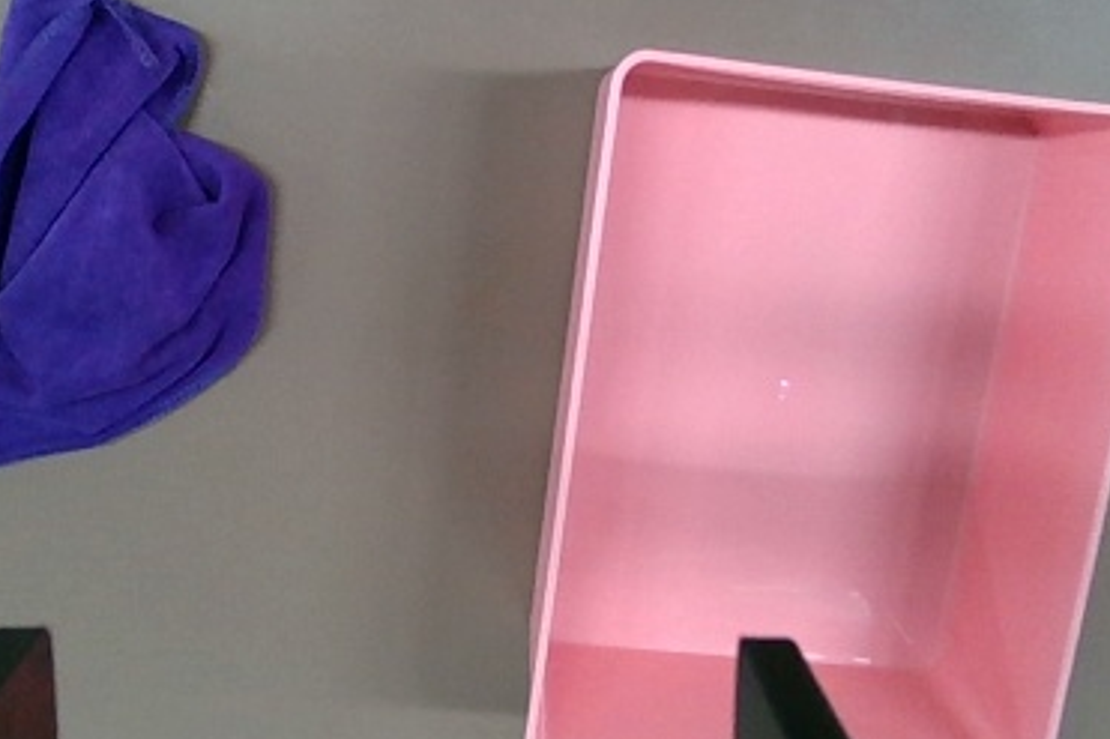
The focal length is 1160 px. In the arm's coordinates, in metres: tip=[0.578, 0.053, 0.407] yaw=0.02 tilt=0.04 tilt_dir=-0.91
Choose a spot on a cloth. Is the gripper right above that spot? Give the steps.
Cloth: pixel (88, 270)
Where the gripper would land: (432, 235)
Error right in the picture ≈ -0.160 m
Error up in the picture ≈ -0.010 m
Picture right, in the arm's axes = (cos(yaw), sin(yaw)) = (cos(0.02), sin(0.02)) = (1.000, 0.020)
Picture up, in the arm's axes = (-sin(yaw), cos(yaw)) = (-0.020, 1.000)
Move = error right × picture right + error up × picture up = -0.160 × (1.000, 0.020) + (-0.010) × (-0.020, 1.000) = (-0.160, -0.013) m
New position = tip + move = (0.578, 0.053) + (-0.160, -0.013) = (0.418, 0.040) m
Length of the move = √((-0.160)² + (-0.013)²) = 0.161 m
Lined up (within 0.02 m)? 0.161 ≥ 0.02, so no
